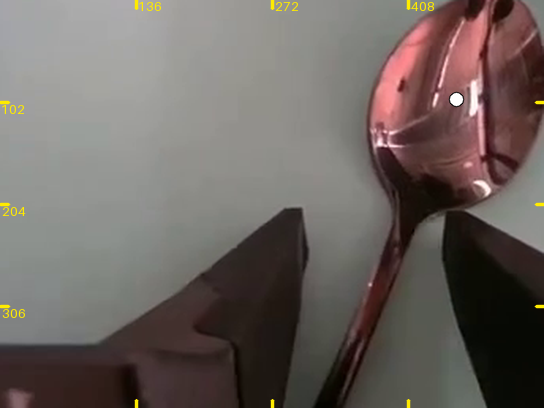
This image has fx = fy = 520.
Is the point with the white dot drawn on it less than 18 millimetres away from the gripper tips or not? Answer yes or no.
No
